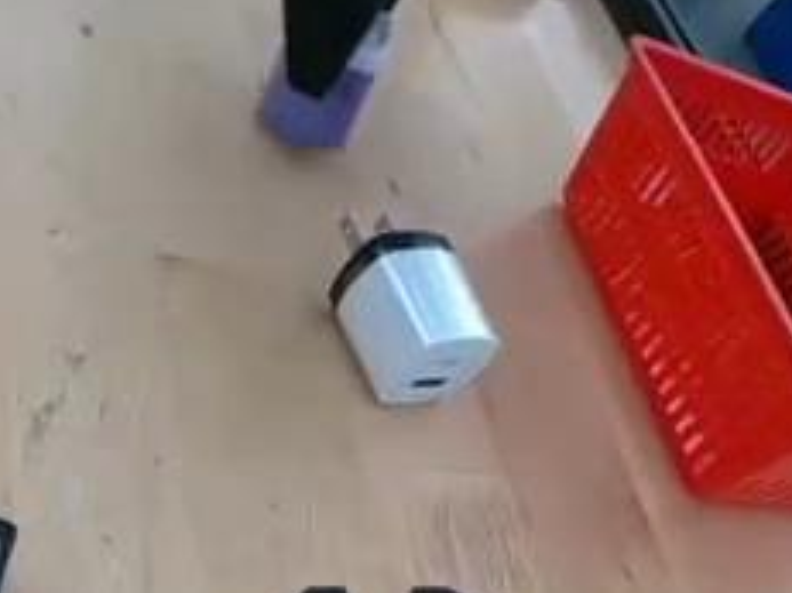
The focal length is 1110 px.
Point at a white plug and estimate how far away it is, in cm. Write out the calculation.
Location: (406, 299)
Opposite edges: (371, 235), (448, 395)
Span in the image = √((448 − 371)² + (395 − 235)²) = 178 px
Real span ≈ 4.5 cm
Depth = focal length × real span / span in the image = 1110 × 4.5 / 178 = 28.1 cm
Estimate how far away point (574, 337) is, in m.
0.345
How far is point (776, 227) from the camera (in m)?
0.411
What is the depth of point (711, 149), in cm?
39.4
